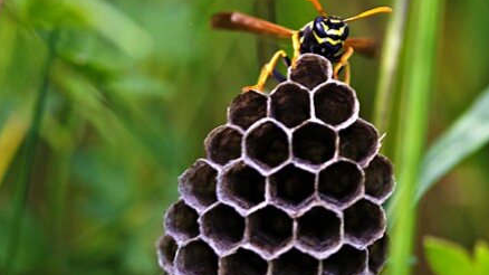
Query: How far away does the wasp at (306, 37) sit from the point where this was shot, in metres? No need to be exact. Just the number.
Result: 0.24
